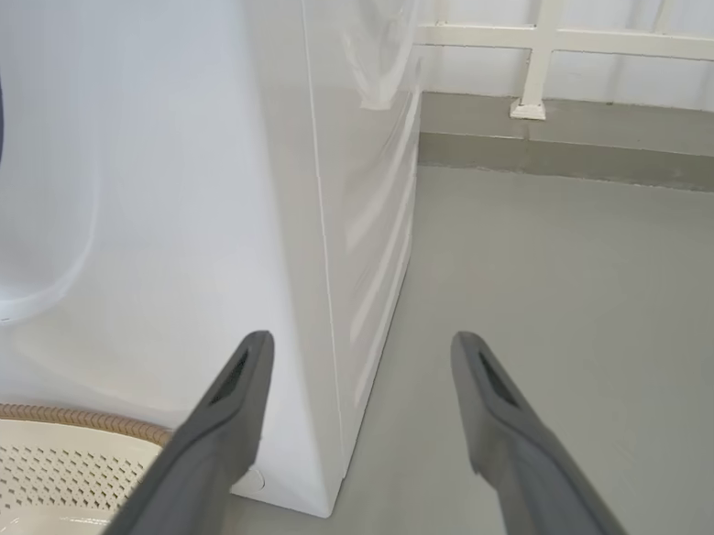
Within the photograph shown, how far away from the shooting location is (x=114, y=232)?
223 mm

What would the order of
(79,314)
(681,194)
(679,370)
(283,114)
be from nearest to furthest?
1. (283,114)
2. (79,314)
3. (679,370)
4. (681,194)

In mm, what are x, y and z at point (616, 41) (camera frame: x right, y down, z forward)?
(521, -454, 941)

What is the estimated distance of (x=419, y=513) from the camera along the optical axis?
0.428m

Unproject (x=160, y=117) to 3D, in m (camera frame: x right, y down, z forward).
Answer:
(-0.077, -0.058, 0.178)

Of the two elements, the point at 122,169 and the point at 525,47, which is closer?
the point at 122,169

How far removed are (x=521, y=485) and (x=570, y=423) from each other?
0.513 meters

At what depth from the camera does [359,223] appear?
1.135 feet

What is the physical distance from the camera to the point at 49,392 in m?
0.369

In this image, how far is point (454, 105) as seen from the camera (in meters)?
1.112

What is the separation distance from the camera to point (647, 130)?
3.212 feet

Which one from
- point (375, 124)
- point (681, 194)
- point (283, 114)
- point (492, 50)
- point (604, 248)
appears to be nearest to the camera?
point (283, 114)

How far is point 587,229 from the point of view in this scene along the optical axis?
0.823 meters

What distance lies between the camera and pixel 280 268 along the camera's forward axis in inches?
8.38

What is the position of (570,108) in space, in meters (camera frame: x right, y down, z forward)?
(0.496, -0.370, 1.085)

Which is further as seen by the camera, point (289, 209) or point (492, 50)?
point (492, 50)

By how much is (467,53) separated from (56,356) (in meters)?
1.088

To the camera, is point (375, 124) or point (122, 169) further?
point (375, 124)

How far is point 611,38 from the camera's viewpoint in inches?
36.96

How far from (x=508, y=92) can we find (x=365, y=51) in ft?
3.153

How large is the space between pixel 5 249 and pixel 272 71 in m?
0.242

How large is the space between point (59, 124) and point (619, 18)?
1173 mm

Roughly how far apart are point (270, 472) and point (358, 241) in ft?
0.674
